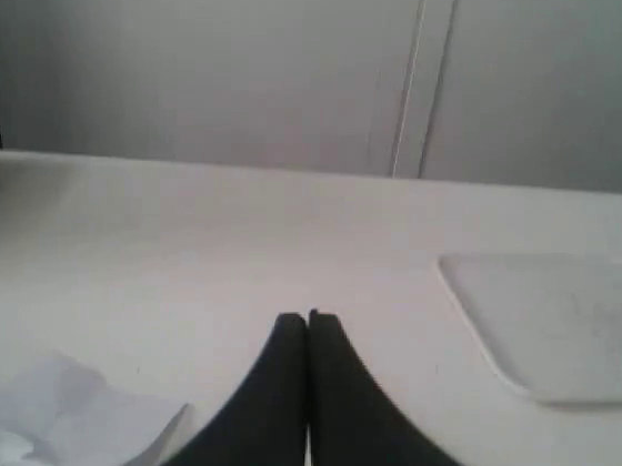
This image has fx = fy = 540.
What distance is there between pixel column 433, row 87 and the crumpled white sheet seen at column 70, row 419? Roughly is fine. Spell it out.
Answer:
thirty-eight inches
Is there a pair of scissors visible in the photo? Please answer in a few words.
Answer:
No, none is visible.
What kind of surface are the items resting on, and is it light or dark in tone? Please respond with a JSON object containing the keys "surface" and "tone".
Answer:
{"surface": "table", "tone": "light"}
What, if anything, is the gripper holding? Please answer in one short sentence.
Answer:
The gripper does not appear to be holding anything.
